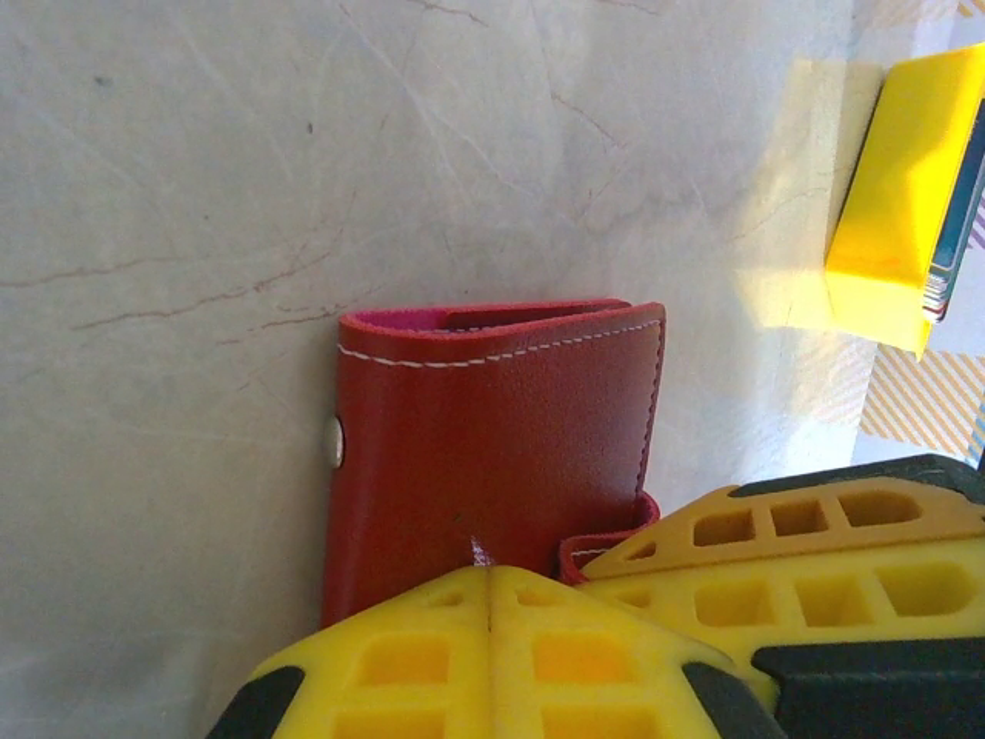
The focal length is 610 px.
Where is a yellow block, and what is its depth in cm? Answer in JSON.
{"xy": [881, 253], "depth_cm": 26.0}
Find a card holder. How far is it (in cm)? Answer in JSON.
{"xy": [497, 422], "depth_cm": 8.4}
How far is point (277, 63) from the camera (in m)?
0.07
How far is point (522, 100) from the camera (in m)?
0.10
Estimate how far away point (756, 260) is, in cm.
20.2
